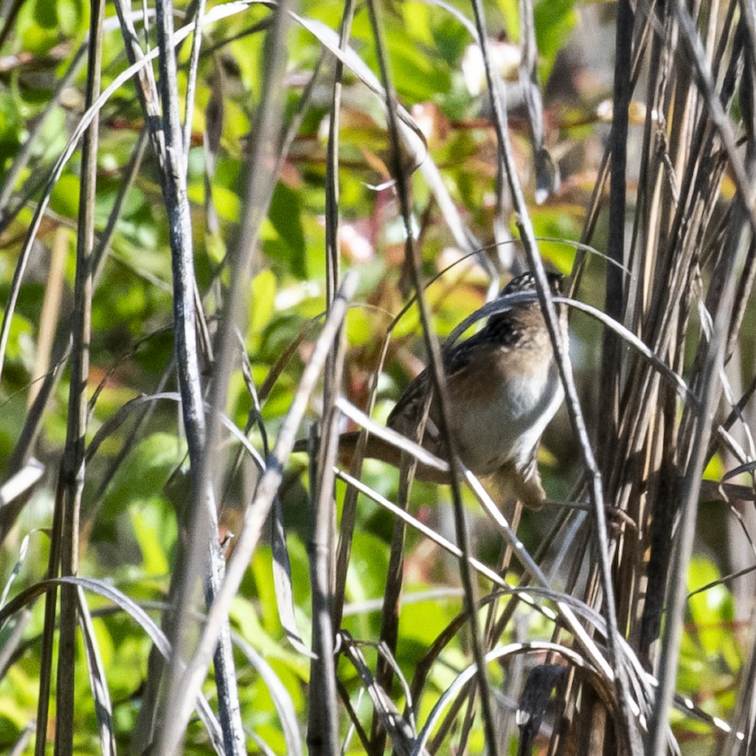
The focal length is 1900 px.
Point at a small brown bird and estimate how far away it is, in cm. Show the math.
Position in the image: (487, 398)
Endpoints: (422, 478), (562, 281)
Span in pixels = sqrt((562 - 422)^2 + (478 - 281)^2) = 242 px
Physical span: about 8.0 cm
Distance from the camera = focal length * physical span / span in pixels = 1900 * 8.0 / 242 = 62.8 cm
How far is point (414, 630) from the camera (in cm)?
57.3
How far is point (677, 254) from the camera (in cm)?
45.4
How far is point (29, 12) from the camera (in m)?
0.624
